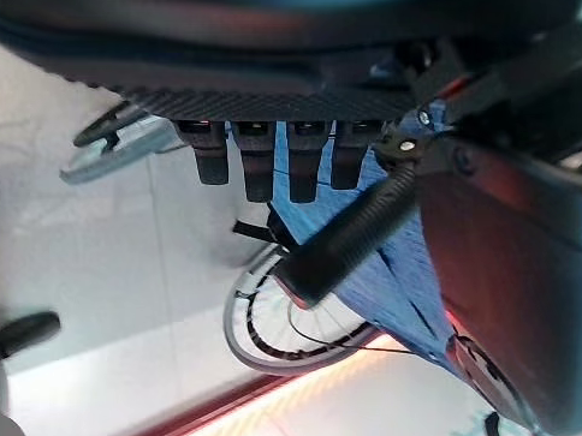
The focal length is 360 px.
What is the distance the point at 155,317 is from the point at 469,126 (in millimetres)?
963

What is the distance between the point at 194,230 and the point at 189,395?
1.580 feet

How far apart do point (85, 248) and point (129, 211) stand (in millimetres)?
120

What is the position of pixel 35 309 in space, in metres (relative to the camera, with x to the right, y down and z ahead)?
(-0.542, 0.193, 0.745)

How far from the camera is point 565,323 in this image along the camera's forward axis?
0.058m

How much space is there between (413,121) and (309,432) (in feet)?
3.286

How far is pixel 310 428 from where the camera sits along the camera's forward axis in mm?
1022

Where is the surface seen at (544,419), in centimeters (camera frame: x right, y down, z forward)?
(4.8, 3.9, 6.9)

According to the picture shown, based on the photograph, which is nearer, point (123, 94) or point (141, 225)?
point (123, 94)

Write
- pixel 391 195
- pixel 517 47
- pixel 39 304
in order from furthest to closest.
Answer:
1. pixel 39 304
2. pixel 391 195
3. pixel 517 47

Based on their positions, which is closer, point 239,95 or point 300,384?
point 239,95

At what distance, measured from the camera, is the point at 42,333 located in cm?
74.3

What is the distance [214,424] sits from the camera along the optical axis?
104.6 centimetres

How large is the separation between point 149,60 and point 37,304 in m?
0.884

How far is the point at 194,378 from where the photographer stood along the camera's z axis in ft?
3.278

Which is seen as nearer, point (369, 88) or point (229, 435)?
point (369, 88)

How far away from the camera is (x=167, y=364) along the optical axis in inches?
37.33

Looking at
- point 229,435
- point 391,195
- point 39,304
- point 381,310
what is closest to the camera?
point 391,195

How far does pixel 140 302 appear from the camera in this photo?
2.880 ft

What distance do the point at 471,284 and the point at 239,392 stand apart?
3.839 feet

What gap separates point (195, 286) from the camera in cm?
95.7

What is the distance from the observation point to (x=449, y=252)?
0.076m

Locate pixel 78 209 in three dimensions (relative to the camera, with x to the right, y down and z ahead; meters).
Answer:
(-0.451, -0.018, 0.762)
